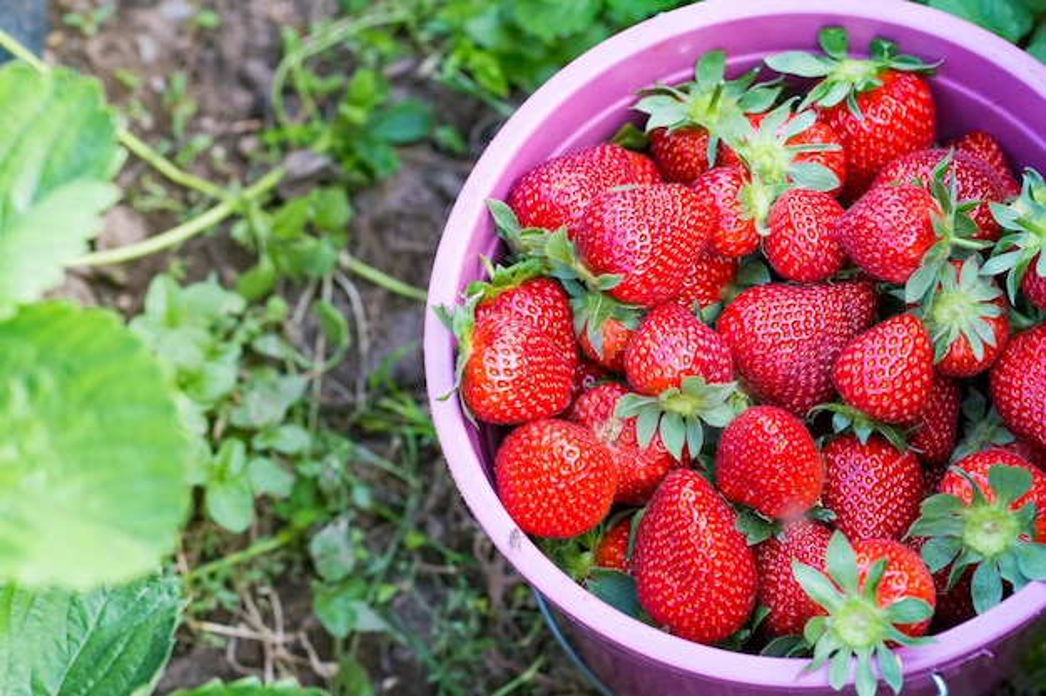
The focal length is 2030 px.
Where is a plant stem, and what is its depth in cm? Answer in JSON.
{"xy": [182, 227], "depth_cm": 72.3}
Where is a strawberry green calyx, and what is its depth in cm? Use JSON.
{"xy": [844, 69], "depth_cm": 57.0}
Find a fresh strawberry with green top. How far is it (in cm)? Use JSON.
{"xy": [694, 561], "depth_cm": 52.4}
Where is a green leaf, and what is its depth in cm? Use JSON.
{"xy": [229, 488], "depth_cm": 67.4}
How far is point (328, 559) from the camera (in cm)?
68.2
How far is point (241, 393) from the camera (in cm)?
70.5
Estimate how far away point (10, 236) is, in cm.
43.1
